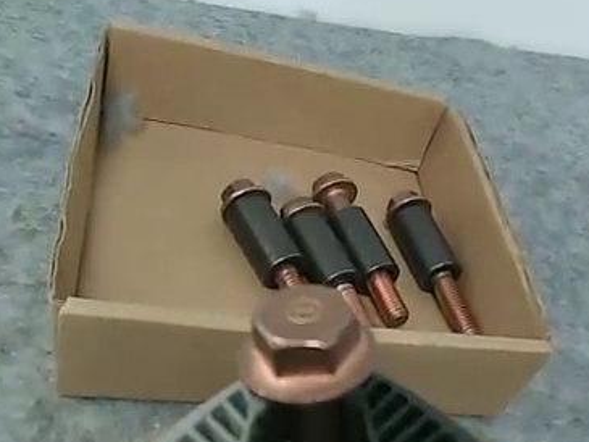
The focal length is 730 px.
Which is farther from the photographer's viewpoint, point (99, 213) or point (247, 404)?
point (99, 213)

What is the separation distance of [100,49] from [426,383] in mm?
176

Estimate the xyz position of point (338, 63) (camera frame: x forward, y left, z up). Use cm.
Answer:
(43.1, -2.6, 9.1)

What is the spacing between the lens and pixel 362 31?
1.557 ft

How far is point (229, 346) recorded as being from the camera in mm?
202

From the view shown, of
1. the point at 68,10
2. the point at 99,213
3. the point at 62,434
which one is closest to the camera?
the point at 62,434

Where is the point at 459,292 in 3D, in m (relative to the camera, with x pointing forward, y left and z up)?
(0.285, -0.066, -0.028)

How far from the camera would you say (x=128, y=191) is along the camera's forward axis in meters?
0.293

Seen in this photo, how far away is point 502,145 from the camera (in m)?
0.402

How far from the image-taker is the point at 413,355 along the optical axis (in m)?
0.208

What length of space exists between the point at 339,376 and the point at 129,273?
17.2cm

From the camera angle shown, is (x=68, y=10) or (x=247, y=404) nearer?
(x=247, y=404)

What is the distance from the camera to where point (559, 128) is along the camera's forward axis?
43.4 cm

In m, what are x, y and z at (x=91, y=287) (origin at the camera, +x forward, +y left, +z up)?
(0.251, 0.067, -0.023)

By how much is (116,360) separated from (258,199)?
9.9cm

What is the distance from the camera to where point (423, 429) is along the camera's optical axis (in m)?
0.097

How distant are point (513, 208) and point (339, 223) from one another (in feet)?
0.372

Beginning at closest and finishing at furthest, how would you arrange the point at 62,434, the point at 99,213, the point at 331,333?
the point at 331,333 → the point at 62,434 → the point at 99,213

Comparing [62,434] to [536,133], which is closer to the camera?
[62,434]

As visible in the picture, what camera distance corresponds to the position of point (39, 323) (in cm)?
23.8

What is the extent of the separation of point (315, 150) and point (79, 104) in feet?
0.342

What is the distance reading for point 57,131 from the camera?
319mm

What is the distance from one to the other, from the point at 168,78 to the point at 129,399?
5.85 inches
